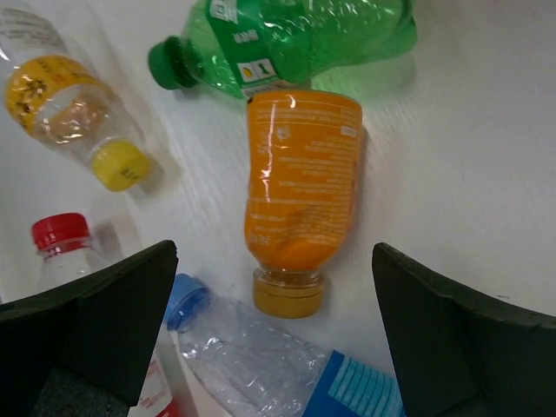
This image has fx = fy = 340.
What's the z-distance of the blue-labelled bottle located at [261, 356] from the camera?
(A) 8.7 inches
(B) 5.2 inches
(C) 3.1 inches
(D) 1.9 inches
A
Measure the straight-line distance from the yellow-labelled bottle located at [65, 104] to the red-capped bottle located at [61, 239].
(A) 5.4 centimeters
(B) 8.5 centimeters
B
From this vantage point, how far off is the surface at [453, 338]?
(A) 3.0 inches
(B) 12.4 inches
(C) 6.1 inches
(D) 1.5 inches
A
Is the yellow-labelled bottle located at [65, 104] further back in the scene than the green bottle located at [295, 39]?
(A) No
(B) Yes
B
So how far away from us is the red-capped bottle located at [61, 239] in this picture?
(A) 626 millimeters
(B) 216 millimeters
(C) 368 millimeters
B
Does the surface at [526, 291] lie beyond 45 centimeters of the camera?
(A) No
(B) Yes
A
